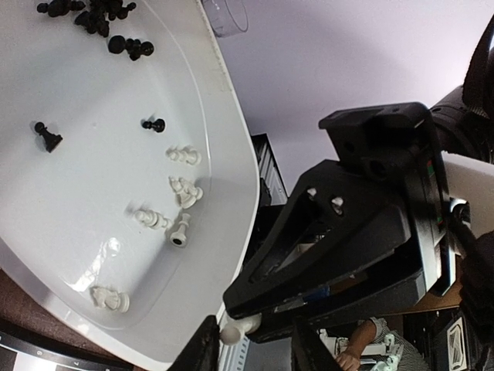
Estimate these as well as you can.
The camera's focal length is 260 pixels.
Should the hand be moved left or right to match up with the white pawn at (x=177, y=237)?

left

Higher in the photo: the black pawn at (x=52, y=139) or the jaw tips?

The black pawn at (x=52, y=139)

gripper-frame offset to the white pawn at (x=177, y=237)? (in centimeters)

left by 8.5, down by 6.8, forward by 16.2

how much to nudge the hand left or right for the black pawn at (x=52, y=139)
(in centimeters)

left by 15.0

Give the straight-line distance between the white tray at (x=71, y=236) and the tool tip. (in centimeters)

16.2

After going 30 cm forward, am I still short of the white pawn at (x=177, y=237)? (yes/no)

No

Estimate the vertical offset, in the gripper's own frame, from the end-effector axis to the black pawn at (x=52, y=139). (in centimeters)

up by 6.1

